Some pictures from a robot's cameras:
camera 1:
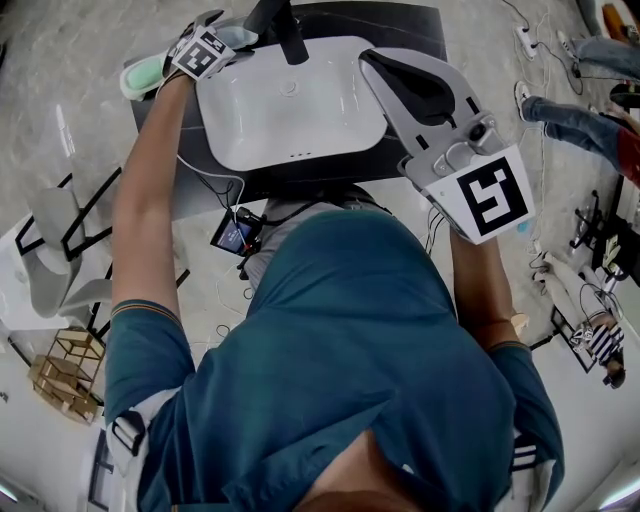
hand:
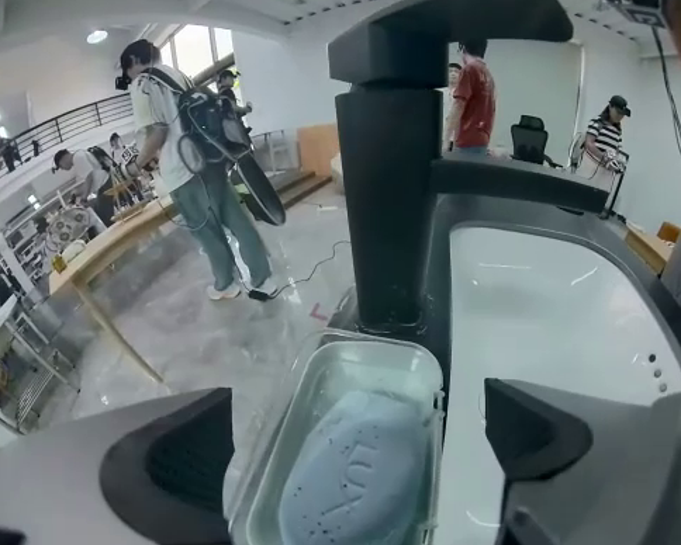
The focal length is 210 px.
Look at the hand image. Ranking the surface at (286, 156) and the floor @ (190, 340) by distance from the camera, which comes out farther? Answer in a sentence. The surface at (286, 156) is farther.
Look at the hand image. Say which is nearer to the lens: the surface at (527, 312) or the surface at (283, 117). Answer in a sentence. The surface at (527, 312) sits closer.
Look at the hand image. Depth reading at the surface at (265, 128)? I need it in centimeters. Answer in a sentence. The camera is 361 cm from the surface at (265, 128).
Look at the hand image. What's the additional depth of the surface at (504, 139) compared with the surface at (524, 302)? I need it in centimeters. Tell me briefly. Looks like 208 cm.
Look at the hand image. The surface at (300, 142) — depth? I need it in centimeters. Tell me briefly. Close to 353 cm.
